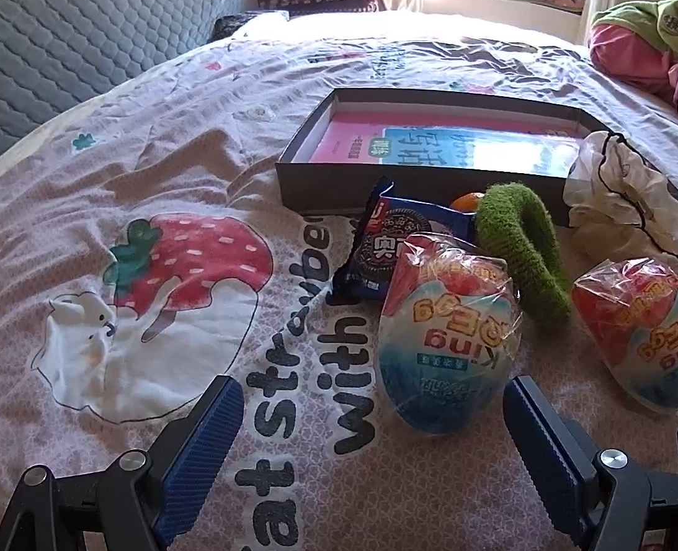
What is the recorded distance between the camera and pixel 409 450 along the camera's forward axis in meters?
0.130

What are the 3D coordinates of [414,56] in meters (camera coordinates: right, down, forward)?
(0.132, -0.412, 0.627)

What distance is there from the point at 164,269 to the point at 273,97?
316mm

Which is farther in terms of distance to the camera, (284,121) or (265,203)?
(284,121)

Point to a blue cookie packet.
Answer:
(392,249)

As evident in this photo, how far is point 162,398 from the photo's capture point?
0.144m

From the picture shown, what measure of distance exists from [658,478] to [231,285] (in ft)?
0.629

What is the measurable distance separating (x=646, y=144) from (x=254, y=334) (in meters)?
0.548

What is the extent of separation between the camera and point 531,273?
0.460 ft

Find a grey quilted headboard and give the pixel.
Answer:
[42, 20]

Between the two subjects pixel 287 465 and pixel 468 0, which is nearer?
pixel 287 465

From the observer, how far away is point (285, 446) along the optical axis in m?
0.134

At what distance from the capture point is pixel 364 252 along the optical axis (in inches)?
7.30

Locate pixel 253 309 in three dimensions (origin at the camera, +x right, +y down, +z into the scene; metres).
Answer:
(-0.042, 0.017, 0.183)

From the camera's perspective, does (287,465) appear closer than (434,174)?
Yes

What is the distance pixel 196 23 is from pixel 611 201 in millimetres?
1317

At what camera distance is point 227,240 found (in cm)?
21.5

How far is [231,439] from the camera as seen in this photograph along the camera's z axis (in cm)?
10.3

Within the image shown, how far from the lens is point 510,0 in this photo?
82.80 inches
